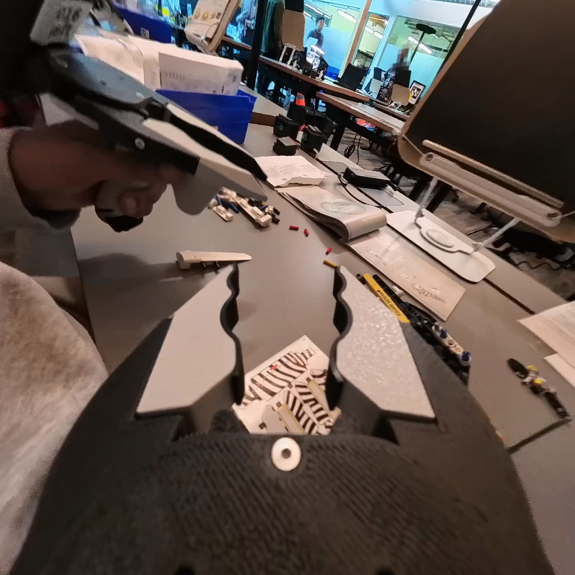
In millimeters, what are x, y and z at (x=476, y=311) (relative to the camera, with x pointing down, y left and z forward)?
(38, -295, 377)

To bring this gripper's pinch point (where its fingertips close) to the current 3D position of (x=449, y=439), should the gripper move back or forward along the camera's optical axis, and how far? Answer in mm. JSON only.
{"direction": "back", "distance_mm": 97}

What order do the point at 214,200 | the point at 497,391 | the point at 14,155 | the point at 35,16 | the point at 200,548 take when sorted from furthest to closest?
the point at 214,200
the point at 497,391
the point at 14,155
the point at 35,16
the point at 200,548

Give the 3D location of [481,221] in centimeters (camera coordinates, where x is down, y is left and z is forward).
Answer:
(-91.5, -266.9, 332.6)

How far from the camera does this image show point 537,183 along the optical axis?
0.347 m

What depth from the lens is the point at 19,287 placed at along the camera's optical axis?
0.127 meters

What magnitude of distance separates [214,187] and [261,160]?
0.392 metres

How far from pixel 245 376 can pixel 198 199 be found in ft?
0.515

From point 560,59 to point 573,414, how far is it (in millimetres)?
468

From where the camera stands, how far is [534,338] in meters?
0.367

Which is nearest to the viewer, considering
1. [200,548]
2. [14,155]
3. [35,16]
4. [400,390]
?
[200,548]

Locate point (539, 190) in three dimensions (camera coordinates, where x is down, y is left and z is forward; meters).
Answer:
(-0.139, -0.362, 0.347)

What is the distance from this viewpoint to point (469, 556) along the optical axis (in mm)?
38

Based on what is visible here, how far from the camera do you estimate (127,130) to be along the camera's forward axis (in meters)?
0.153

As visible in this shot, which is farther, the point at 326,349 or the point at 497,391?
the point at 497,391

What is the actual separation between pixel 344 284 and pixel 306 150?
2.523 ft

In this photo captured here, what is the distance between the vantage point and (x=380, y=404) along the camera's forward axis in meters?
0.063

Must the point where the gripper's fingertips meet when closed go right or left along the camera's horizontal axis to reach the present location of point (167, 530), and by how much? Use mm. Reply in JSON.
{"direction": "left", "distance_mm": 20}

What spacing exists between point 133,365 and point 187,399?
23mm

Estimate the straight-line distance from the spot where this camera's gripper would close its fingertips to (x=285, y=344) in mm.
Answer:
111

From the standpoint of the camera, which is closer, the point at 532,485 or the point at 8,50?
the point at 8,50

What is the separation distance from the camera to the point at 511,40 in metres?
0.355

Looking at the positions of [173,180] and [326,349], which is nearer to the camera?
[173,180]

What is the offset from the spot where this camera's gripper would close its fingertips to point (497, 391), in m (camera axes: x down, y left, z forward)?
(0.132, -0.237, 0.119)

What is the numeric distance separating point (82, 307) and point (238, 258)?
15.9cm

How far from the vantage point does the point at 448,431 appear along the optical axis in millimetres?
58

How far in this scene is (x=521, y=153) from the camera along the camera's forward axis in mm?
353
